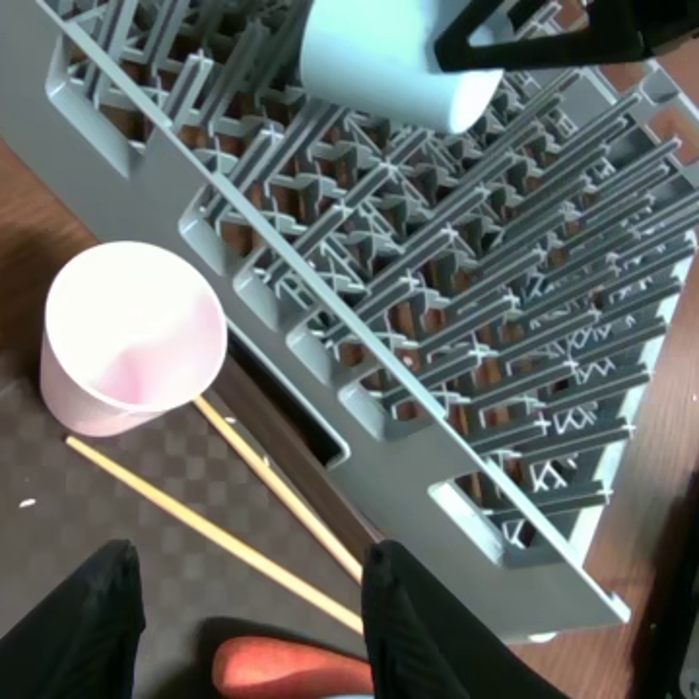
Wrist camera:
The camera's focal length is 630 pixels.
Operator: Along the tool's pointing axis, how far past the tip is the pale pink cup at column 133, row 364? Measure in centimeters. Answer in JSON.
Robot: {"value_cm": 21.7}
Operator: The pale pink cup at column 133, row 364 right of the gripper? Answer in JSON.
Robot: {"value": false}
